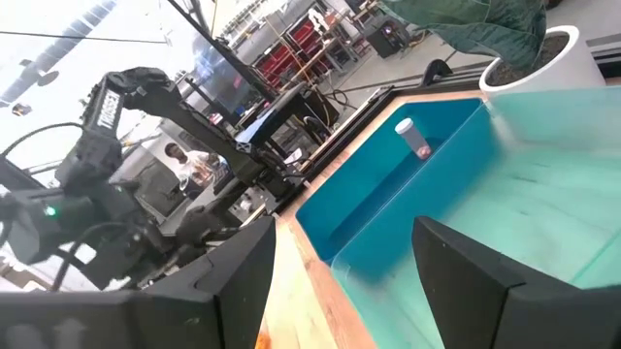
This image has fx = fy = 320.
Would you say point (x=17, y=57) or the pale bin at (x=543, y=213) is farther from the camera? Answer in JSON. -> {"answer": "point (x=17, y=57)"}
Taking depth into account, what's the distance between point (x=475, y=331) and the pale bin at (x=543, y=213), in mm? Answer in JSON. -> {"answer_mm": 259}
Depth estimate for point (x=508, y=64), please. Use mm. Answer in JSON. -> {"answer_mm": 331}
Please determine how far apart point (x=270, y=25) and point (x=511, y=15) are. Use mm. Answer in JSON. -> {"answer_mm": 4109}
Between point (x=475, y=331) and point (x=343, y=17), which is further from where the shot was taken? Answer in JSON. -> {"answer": "point (x=343, y=17)"}
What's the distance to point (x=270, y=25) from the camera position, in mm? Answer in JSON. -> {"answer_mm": 3917}
